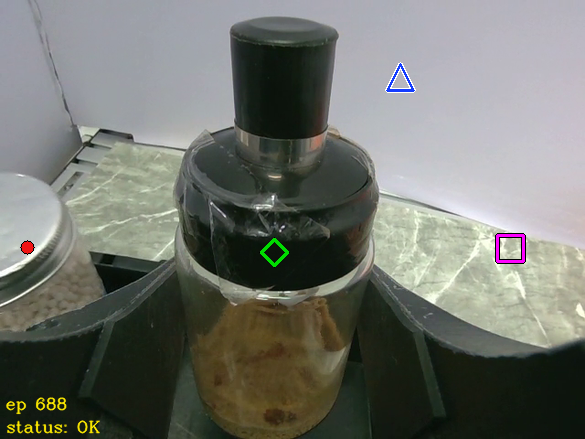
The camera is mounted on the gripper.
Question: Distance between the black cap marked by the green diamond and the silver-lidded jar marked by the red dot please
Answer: 0.094 m or so.

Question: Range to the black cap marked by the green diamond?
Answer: It's about 0.086 m away.

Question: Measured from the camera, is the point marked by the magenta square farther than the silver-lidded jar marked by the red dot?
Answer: Yes

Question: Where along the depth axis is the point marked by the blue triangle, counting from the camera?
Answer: I'd estimate 0.321 m.

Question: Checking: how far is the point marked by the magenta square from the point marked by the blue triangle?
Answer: About 0.223 m.

